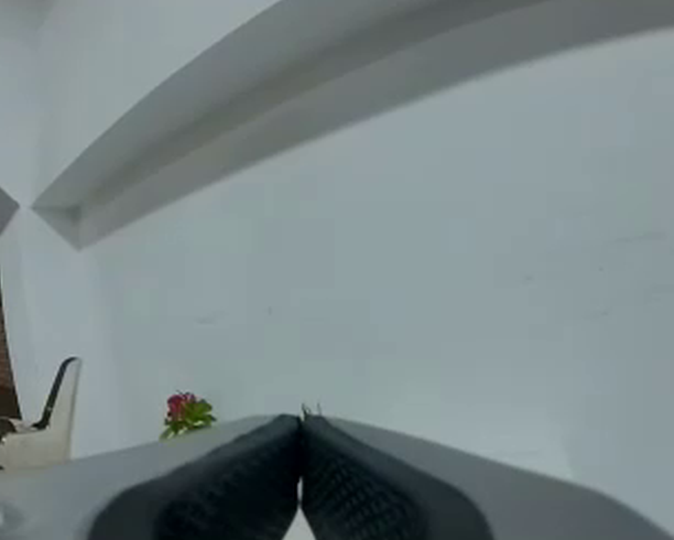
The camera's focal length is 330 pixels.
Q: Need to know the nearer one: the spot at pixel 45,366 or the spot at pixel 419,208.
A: the spot at pixel 419,208
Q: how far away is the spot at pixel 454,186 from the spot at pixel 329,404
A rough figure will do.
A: 43 centimeters
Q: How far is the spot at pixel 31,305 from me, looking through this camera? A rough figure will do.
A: 78 centimeters
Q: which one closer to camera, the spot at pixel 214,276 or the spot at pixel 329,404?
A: the spot at pixel 329,404
